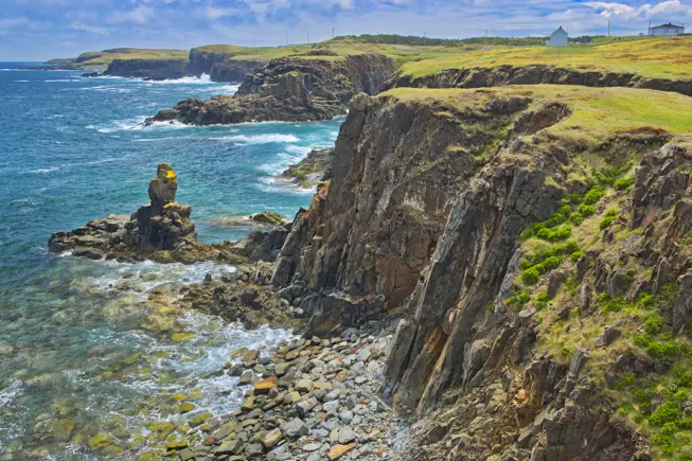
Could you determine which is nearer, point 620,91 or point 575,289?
point 575,289

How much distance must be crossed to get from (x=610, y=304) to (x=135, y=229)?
1900 inches

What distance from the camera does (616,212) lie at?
2062 centimetres

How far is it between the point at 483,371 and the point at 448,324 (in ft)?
14.0

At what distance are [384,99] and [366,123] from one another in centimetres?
230

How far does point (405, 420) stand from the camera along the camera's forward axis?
2359 centimetres

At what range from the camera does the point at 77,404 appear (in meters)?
31.2

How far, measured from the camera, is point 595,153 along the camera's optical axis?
81.9ft

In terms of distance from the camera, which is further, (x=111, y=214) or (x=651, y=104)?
(x=111, y=214)

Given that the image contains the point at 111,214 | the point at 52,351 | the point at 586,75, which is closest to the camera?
the point at 52,351

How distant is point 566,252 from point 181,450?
65.1ft

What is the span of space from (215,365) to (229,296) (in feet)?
27.8

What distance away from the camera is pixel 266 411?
93.6ft

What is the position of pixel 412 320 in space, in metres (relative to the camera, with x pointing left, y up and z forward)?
(-3.14, -4.23, 25.85)

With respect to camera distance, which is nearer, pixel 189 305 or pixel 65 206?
pixel 189 305

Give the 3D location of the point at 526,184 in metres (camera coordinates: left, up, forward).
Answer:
(-7.61, 1.92, 23.24)

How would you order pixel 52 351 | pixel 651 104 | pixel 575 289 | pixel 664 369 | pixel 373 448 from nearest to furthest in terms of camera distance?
pixel 664 369 < pixel 575 289 < pixel 373 448 < pixel 651 104 < pixel 52 351

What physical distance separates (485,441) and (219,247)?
3939 cm

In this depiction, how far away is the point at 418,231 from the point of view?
35407 millimetres

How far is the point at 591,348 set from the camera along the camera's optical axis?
15.9m

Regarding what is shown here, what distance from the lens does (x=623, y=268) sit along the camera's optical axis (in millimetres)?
17185

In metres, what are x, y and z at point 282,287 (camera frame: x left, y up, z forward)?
(4.96, -4.46, 43.01)

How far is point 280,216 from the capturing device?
61.6 meters
